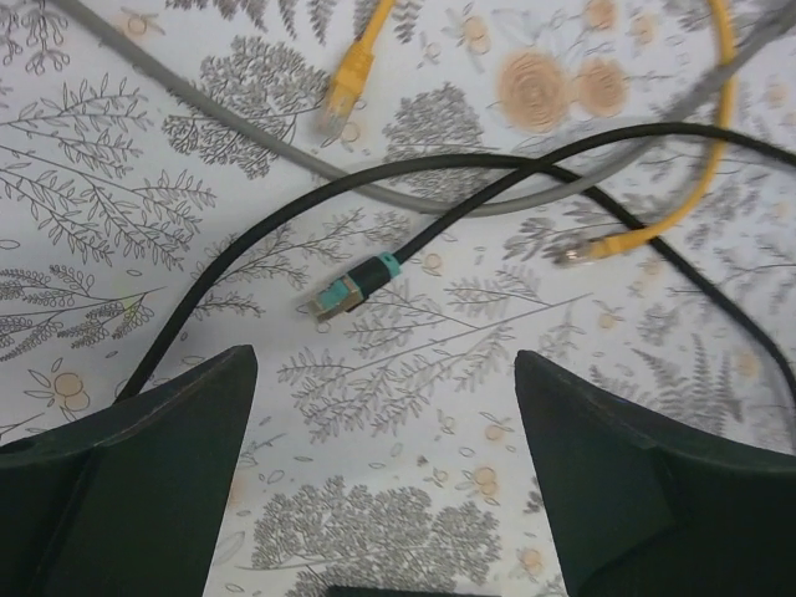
**Question:** If we only count the gripper's forward direction, how far is the yellow plug at x=350, y=80 from the fingertips? (Unit: centimetres)
**Answer:** about 12.4 centimeters

**Question:** Which way to the yellow plug at x=350, y=80 from the tool tip, left or right?
**Answer:** left

